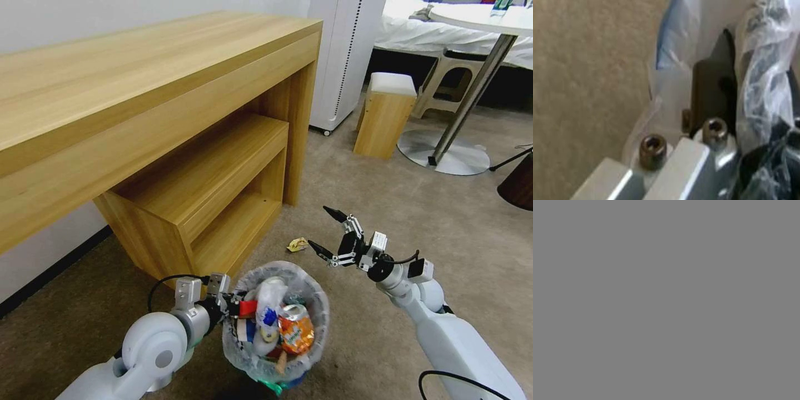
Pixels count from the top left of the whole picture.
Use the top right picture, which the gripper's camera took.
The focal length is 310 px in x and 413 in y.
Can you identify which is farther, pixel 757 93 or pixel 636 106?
pixel 636 106

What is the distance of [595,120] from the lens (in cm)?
41.6

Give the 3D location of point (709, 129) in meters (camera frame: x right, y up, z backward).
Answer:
(0.014, -0.007, -0.101)

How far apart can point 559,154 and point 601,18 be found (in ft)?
0.481

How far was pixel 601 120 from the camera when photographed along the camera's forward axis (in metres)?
0.417

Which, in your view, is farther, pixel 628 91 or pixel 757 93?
pixel 628 91

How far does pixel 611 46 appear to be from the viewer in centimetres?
44.0

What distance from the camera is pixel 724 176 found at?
0.099 meters

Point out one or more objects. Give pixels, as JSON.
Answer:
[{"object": "blue bin wall", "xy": [674, 16]}, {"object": "clear plastic bag", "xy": [767, 16]}]

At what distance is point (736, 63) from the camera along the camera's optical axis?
0.106 metres

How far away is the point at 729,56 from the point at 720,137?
0.028m

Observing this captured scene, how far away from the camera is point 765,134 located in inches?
3.81

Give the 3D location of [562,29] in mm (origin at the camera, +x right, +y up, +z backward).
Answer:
(-135, 71, -426)

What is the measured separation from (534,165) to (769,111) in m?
0.350

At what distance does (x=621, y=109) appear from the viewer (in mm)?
425

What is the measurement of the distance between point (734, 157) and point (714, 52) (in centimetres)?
3.7

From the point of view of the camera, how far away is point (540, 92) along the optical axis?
15.95 inches
